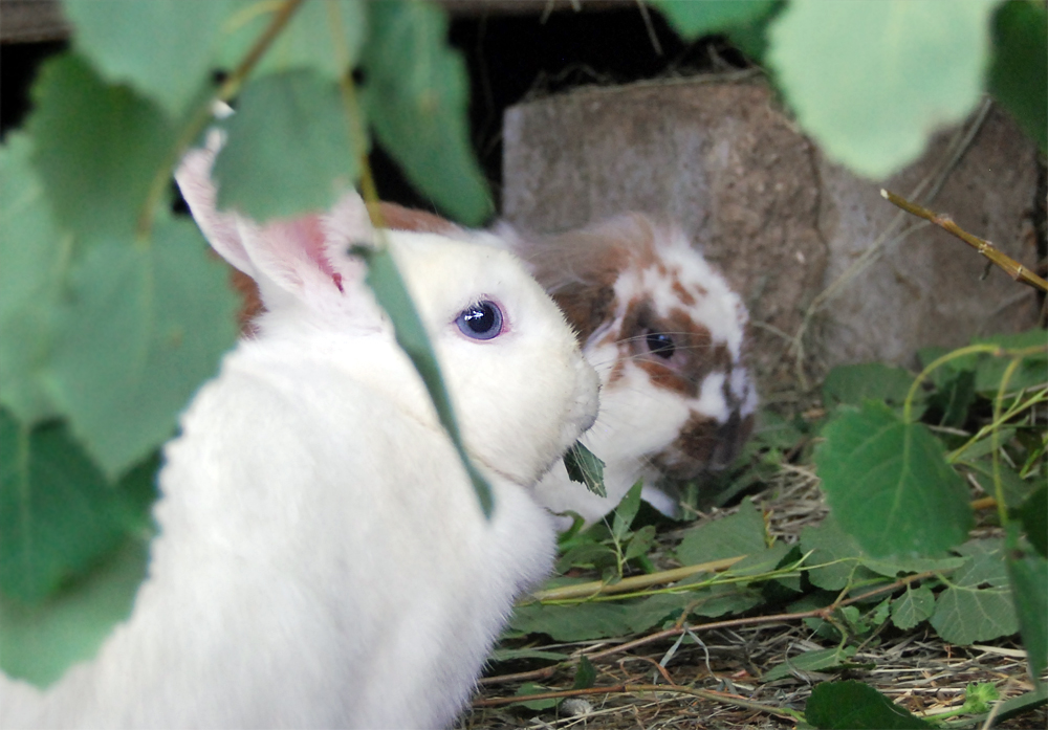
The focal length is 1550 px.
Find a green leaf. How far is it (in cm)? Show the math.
Location: (418, 353)
Endpoints: (368, 246), (489, 516)
Size in the image = √((489 − 368)² + (516 − 246)²) = 296 px
Actual size ≈ 7.4 cm
Depth = focal length × actual size ÷ size in the image = 1550 × 7.4 ÷ 296 = 38.8 cm
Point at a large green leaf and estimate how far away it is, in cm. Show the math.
Location: (138, 339)
Endpoints: (94, 459), (187, 220)
Size in the image = √((187 − 94)² + (459 − 220)²) = 256 px
Actual size ≈ 6.1 cm
Depth = focal length × actual size ÷ size in the image = 1550 × 6.1 ÷ 256 = 36.9 cm
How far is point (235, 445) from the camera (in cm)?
56.0
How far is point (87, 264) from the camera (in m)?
0.370
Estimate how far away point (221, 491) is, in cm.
54.7
